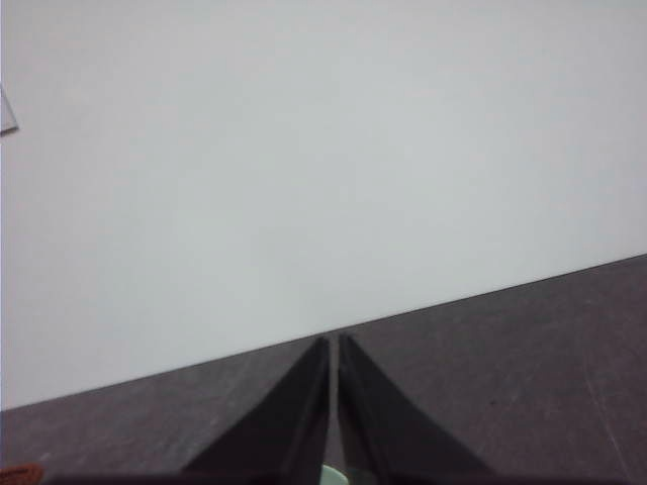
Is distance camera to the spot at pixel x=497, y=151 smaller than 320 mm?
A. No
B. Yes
A
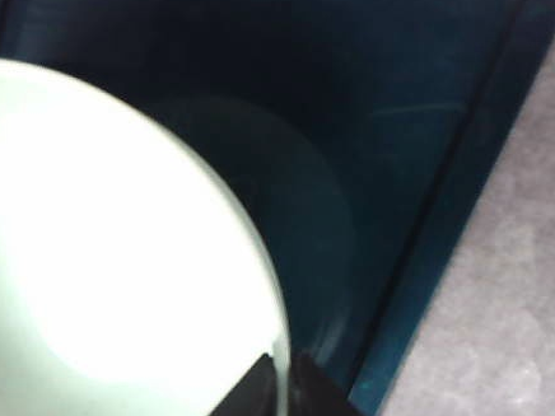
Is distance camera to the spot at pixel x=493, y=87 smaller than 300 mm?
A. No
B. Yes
B
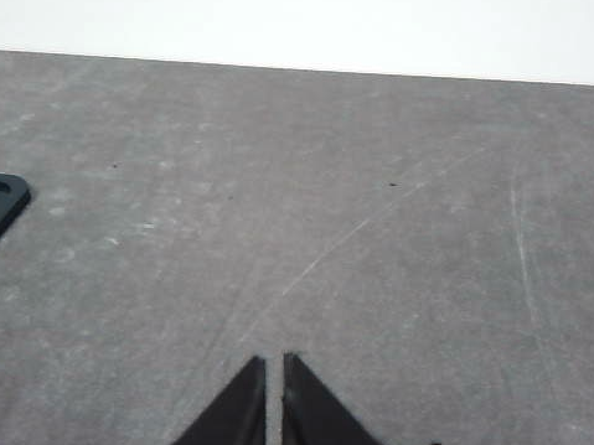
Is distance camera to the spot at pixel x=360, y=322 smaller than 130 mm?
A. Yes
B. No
B
